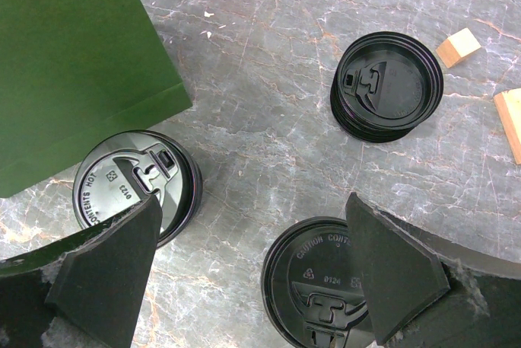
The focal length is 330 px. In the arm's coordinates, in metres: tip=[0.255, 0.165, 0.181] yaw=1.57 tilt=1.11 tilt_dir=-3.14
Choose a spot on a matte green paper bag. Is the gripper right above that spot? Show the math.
Matte green paper bag: pixel (57, 77)
Spot straight below the gripper: (254, 223)
Gap right in the picture: about -0.117 m
Gap up in the picture: about 0.077 m
Picture right, in the arm's axes = (cos(yaw), sin(yaw)) = (cos(1.57), sin(1.57)) = (0.001, 1.000)
Picture up, in the arm's axes = (-sin(yaw), cos(yaw)) = (-1.000, 0.001)
Move = gap right * picture right + gap up * picture up = -0.117 * (0.001, 1.000) + 0.077 * (-1.000, 0.001) = (-0.077, -0.117) m
Goal = tip + move = (0.255, 0.165) + (-0.077, -0.117) = (0.178, 0.048) m
Distance to move = sqrt((-0.077)^2 + (-0.117)^2) = 0.140 m
Lined up (within 0.02 m)? 0.140 >= 0.02, so no
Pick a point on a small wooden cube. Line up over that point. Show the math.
Small wooden cube: pixel (460, 45)
Spot straight below the gripper: (254, 223)
Gap right in the picture: about 0.209 m
Gap up in the picture: about 0.176 m
Picture right, in the arm's axes = (cos(yaw), sin(yaw)) = (cos(1.57), sin(1.57)) = (0.001, 1.000)
Picture up, in the arm's axes = (-sin(yaw), cos(yaw)) = (-1.000, 0.001)
Move = gap right * picture right + gap up * picture up = 0.209 * (0.001, 1.000) + 0.176 * (-1.000, 0.001) = (-0.176, 0.209) m
Goal = tip + move = (0.255, 0.165) + (-0.176, 0.209) = (0.079, 0.374) m
Distance to move = sqrt((-0.176)^2 + 0.209^2) = 0.273 m
Lined up to begin with (within 0.02 m)? 0.273 >= 0.02, so no
